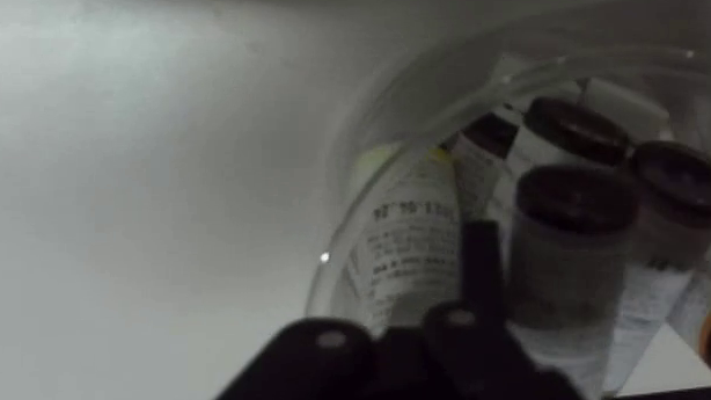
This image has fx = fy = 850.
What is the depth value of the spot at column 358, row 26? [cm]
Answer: 21.0 cm
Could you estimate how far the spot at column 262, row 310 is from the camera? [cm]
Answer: 24.0 cm
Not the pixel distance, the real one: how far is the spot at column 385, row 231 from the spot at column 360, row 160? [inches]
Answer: 1.7 in
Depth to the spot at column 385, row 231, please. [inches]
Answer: 7.3 in
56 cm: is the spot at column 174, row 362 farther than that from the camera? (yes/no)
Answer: no
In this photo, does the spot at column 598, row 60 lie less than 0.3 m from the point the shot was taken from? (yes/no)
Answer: yes
